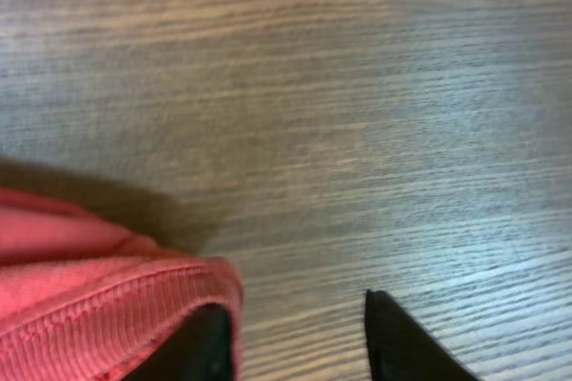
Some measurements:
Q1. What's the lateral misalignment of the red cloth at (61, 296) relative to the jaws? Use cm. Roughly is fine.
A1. left 8

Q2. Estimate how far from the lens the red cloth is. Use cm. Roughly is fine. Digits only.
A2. 12

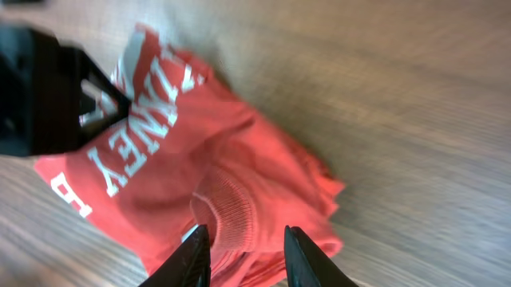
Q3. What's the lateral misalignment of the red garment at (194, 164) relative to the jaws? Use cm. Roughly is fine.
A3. left 5

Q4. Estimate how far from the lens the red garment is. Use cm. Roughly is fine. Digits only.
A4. 21

